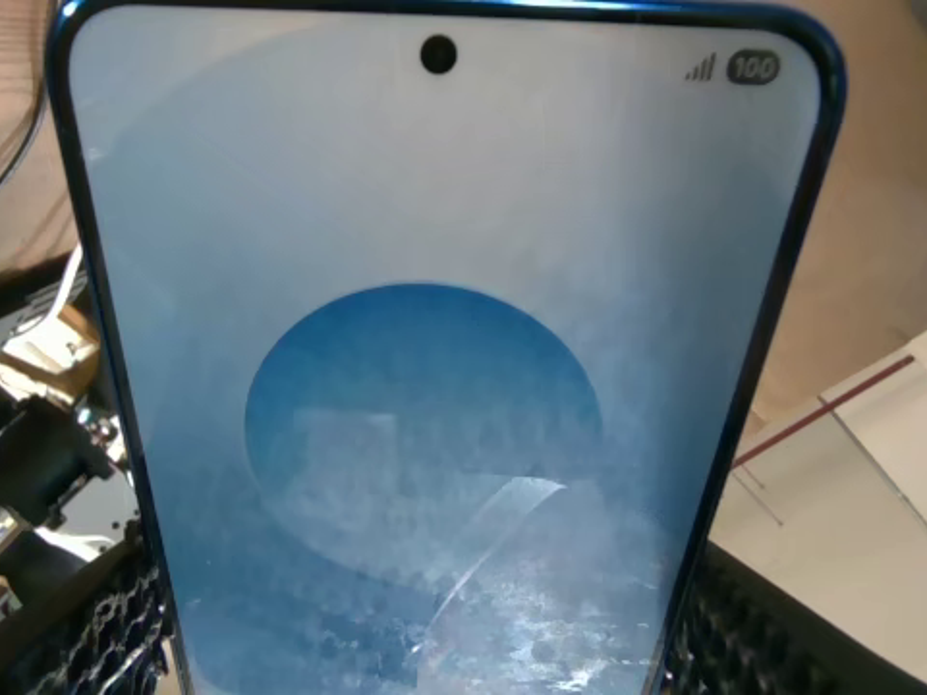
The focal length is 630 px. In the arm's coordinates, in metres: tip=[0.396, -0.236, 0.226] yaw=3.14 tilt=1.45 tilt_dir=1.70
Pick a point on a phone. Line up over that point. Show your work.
Phone: pixel (445, 209)
Where the gripper would land: (415, 570)
Gap right in the image ≈ 0.042 m
Gap up in the image ≈ 0.013 m
Image right, in the arm's axes = (cos(yaw), sin(yaw)) = (cos(3.14), sin(3.14)) = (-1.000, 0.002)
Image up, in the arm's axes = (-sin(yaw), cos(yaw)) = (-0.002, -1.000)
Move = gap right × image right + gap up × image up = 0.042 × (-1.000, 0.002) + 0.013 × (-0.002, -1.000) = (-0.042, -0.013) m
Goal = tip + move = (0.396, -0.236) + (-0.042, -0.013) = (0.354, -0.249) m
Length of the move = √((-0.042)² + (-0.013)²) = 0.044 m
Lined up before moving (within 0.02 m)? 0.044 ≥ 0.02, so no
